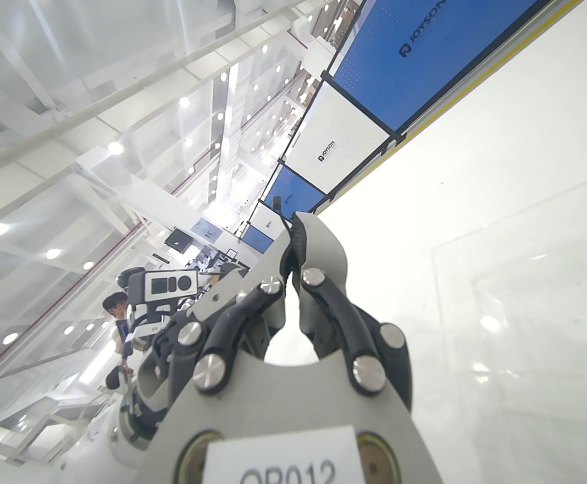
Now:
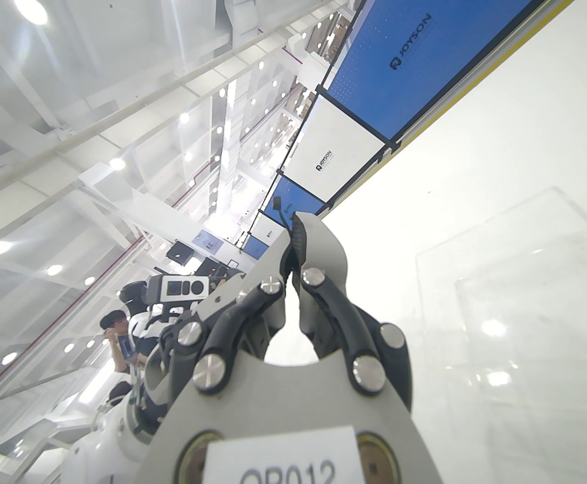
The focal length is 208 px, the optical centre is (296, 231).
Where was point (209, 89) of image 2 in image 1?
[210, 72]
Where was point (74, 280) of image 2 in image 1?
[73, 264]
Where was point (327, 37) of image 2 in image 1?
[334, 21]
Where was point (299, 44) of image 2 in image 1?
[305, 27]
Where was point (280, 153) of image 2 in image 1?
[282, 142]
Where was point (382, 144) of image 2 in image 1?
[387, 135]
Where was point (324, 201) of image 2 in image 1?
[325, 193]
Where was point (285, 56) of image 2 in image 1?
[290, 39]
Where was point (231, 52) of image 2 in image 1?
[234, 33]
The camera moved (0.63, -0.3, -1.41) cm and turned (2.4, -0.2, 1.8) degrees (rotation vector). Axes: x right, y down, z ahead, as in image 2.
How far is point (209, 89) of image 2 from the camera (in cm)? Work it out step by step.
Match in image 1: (210, 72)
Lens distortion: small
Corrected for the turn = (210, 72) rotated by (-2.4, 0.2, -1.8) degrees = (209, 88)
Parallax in y = 88 - 89 = -1 px, too small to triangulate
Depth ≈ 529.0 cm
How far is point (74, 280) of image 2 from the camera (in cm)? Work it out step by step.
Match in image 1: (73, 264)
Lens distortion: too large to triangulate
Depth ≈ 560.1 cm
